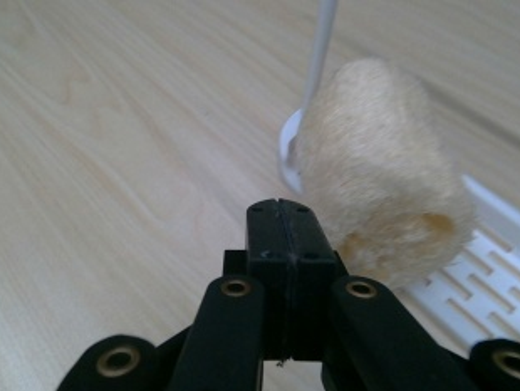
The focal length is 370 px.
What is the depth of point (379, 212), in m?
0.135
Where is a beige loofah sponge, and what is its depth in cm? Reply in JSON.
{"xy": [386, 195], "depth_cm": 13.1}
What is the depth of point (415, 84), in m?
0.157
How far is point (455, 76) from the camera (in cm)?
24.3
